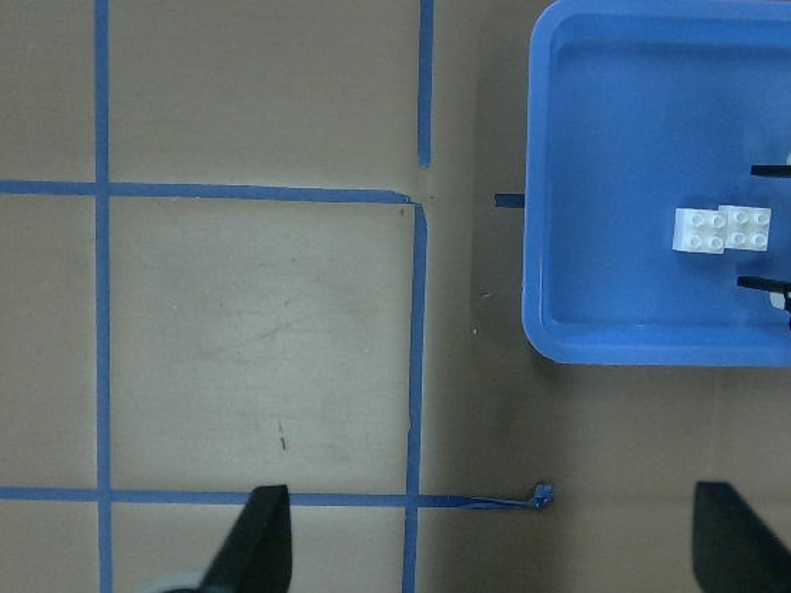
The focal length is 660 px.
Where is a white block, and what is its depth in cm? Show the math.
Location: (699, 228)
Endpoints: (675, 229), (725, 232)
Apparent span = √((725 - 675)² + (232 - 229)²) = 50 px
Actual span ≈ 3.6 cm
Distance = focal length × actual span / apparent span = 660 × 3.6 / 50 = 47.5 cm
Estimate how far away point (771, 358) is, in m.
0.494
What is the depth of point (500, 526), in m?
0.529
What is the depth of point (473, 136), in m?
0.504
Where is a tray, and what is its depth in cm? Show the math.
Location: (660, 94)
Endpoints: (709, 363), (712, 0)
Apparent span = √((712 - 709)² + (363 - 0)²) = 363 px
Actual span ≈ 26.3 cm
Distance = focal length × actual span / apparent span = 660 × 26.3 / 363 = 47.8 cm
